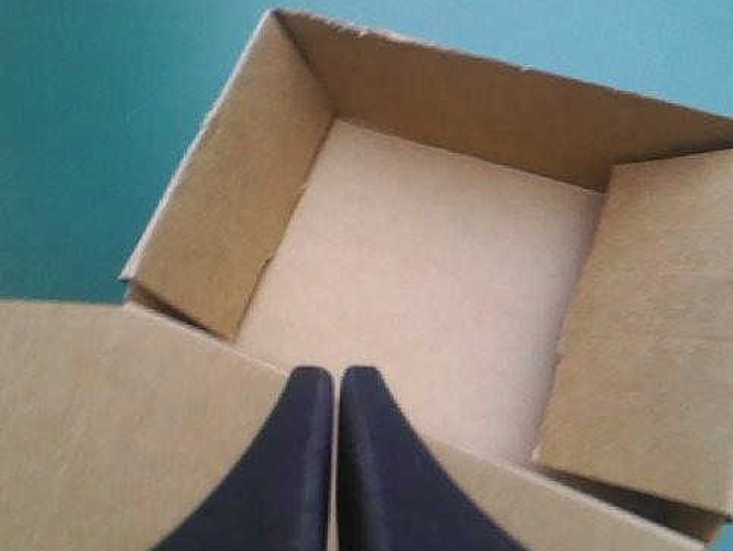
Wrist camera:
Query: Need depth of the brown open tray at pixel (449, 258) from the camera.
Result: 47.0 centimeters
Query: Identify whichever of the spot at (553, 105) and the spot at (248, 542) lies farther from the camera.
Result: The spot at (553, 105)
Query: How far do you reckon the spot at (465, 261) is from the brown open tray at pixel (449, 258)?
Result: 0.9 centimeters
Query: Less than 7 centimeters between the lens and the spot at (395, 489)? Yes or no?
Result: No
